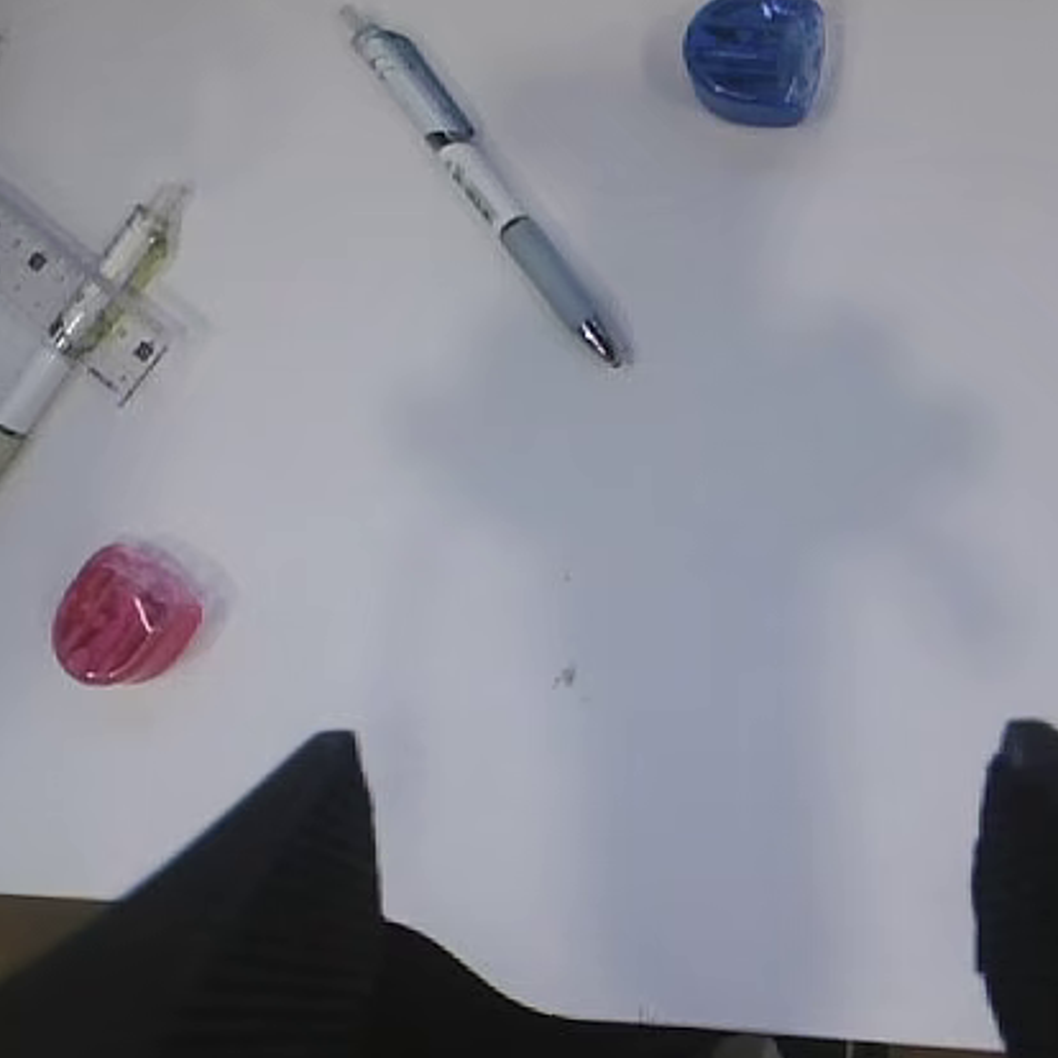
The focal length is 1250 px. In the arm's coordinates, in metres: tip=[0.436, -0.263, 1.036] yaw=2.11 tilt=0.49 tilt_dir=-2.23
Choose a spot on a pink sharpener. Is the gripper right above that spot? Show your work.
Pink sharpener: at (126, 614)
Spot straight below the gripper: (812, 603)
Offset right in the image ≈ -0.207 m
Offset up in the image ≈ -0.003 m
Image right, in the arm's axes = (cos(yaw), sin(yaw)) = (cos(2.11), sin(2.11)) = (-0.513, 0.858)
Image up, in the arm's axes = (-sin(yaw), cos(yaw)) = (-0.858, -0.513)
Move = offset right × image right + offset up × image up = -0.207 × (-0.513, 0.858) + (-0.003) × (-0.858, -0.513) = (0.109, -0.176) m
Target = tip + move = (0.436, -0.263) + (0.109, -0.176) = (0.545, -0.439) m
Length of the move = √(0.109² + (-0.176)²) = 0.207 m
Lined up (within 0.02 m)? 0.207 ≥ 0.02, so no
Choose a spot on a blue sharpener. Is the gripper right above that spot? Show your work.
Blue sharpener: at (752, 57)
Spot straight below the gripper: (812, 603)
Offset right in the image ≈ -0.017 m
Offset up in the image ≈ 0.163 m
Image right, in the arm's axes = (cos(yaw), sin(yaw)) = (cos(2.11), sin(2.11)) = (-0.513, 0.858)
Image up, in the arm's axes = (-sin(yaw), cos(yaw)) = (-0.858, -0.513)
Move = offset right × image right + offset up × image up = -0.017 × (-0.513, 0.858) + 0.163 × (-0.858, -0.513) = (-0.131, -0.098) m
Target = tip + move = (0.436, -0.263) + (-0.131, -0.098) = (0.305, -0.361) m
Length of the move = √((-0.131)² + (-0.098)²) = 0.164 m
Lined up (within 0.02 m)? 0.164 ≥ 0.02, so no
